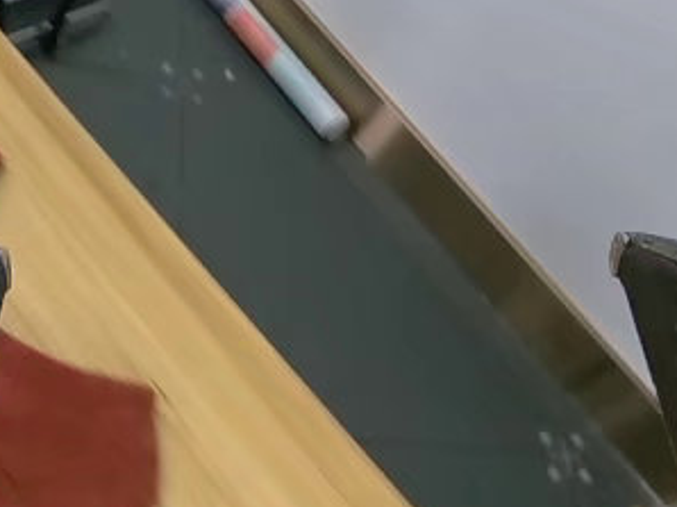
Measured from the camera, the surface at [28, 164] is 13.0 inches away.
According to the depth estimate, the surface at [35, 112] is 13.6 inches from the camera.
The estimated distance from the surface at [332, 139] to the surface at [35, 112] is 38.5 inches.
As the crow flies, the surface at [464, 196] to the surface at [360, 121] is 7.4 inches.
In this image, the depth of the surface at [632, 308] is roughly 4.3 inches.
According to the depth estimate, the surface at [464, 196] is 47.8 inches from the camera.
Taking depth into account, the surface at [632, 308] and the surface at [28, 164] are 10.7 inches apart.
